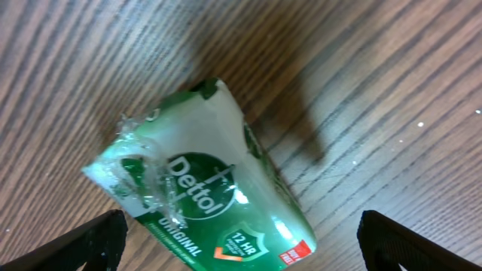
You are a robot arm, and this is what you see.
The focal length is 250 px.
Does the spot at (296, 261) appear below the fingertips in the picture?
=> yes
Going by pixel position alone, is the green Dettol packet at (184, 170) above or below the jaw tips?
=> above
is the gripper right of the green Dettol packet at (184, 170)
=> yes
